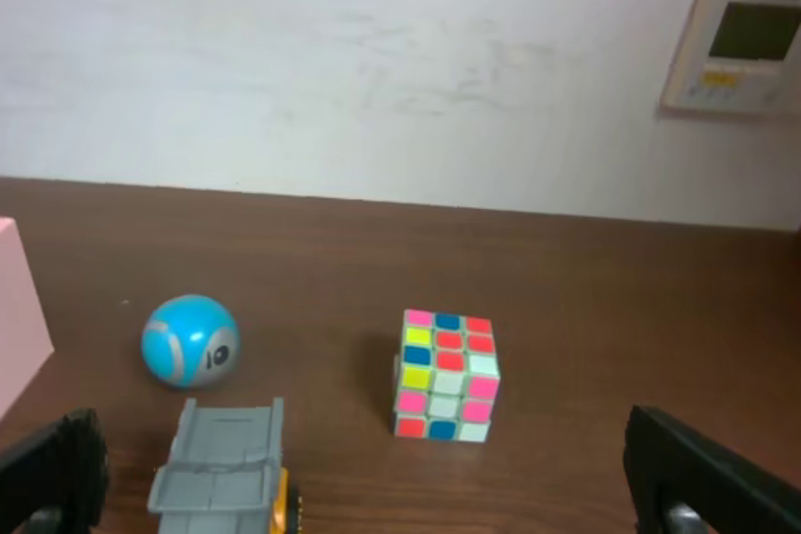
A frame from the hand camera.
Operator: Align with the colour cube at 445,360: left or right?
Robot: Right.
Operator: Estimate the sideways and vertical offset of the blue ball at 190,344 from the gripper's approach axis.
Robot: Left 10 cm; down 11 cm.
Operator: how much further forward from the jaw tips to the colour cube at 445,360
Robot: About 17 cm.
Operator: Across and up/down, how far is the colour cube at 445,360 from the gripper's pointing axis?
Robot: Right 5 cm; down 11 cm.
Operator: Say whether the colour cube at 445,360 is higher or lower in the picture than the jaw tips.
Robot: Higher.
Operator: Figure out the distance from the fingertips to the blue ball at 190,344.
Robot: About 23 cm.
